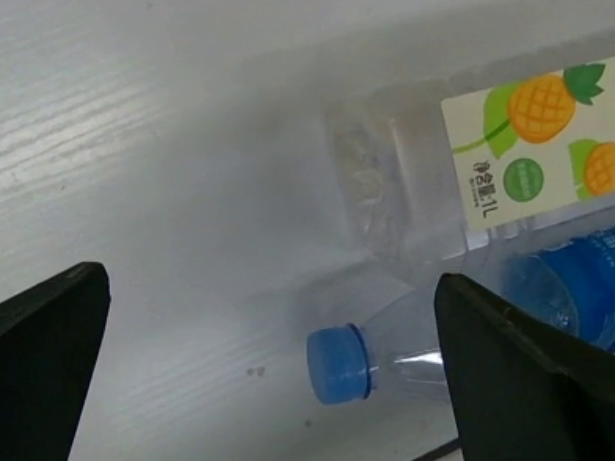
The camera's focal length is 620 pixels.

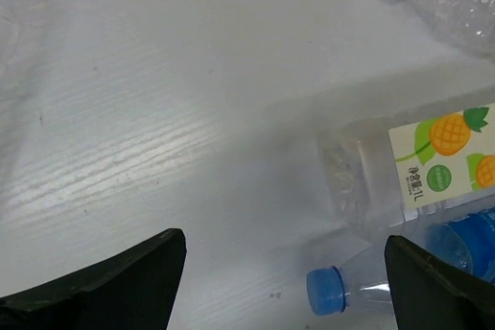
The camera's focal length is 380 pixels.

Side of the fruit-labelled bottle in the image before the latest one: right.
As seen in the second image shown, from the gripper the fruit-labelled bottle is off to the right.
